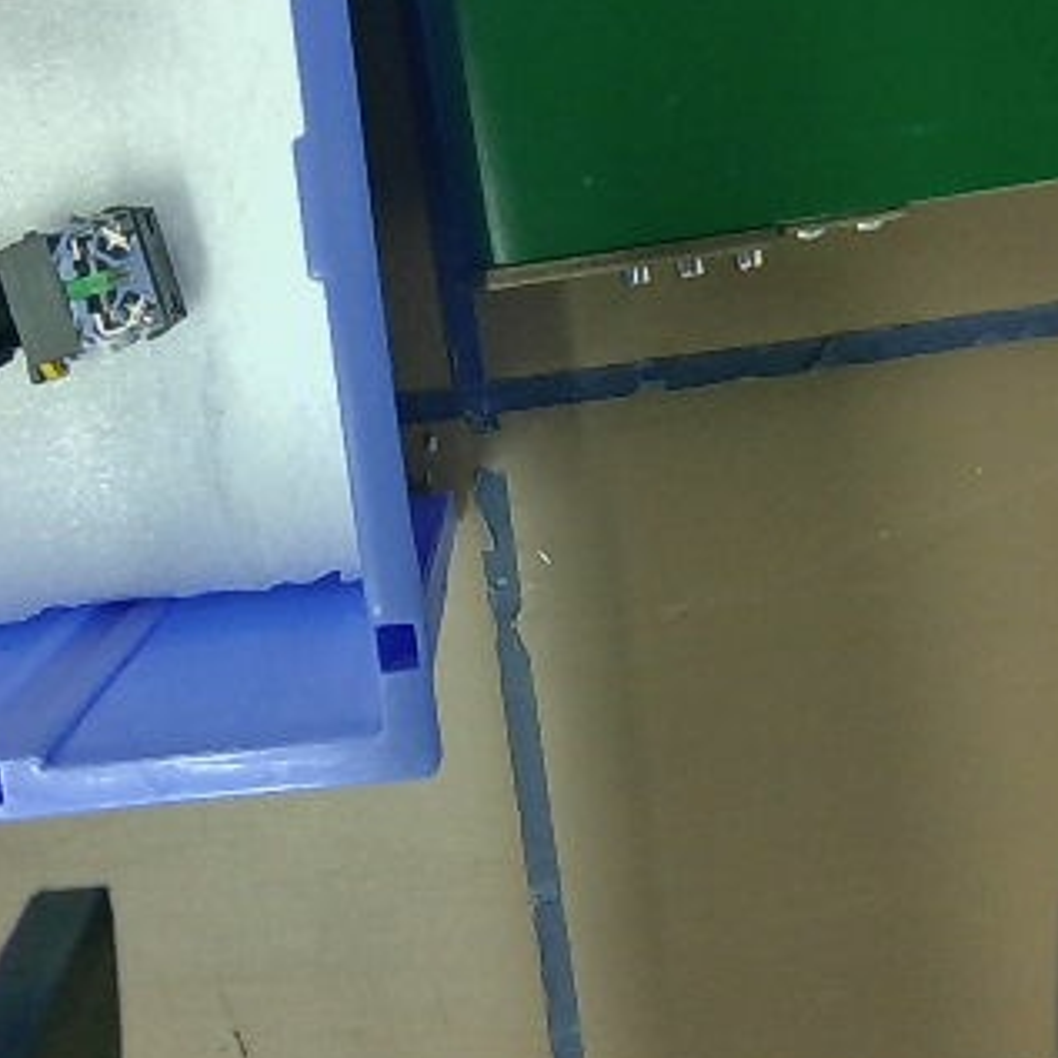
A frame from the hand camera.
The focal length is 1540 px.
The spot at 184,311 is 18 mm above the tabletop.
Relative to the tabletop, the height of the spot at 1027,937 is 0 mm.
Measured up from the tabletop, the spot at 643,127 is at 57 mm.
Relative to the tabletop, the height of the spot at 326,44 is 114 mm.
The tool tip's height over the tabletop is 296 mm.
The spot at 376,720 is 114 mm above the tabletop.
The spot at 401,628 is 118 mm above the tabletop.
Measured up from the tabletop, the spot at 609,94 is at 57 mm.
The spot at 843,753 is 0 mm above the tabletop.
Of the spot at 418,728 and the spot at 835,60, the spot at 835,60 is lower.
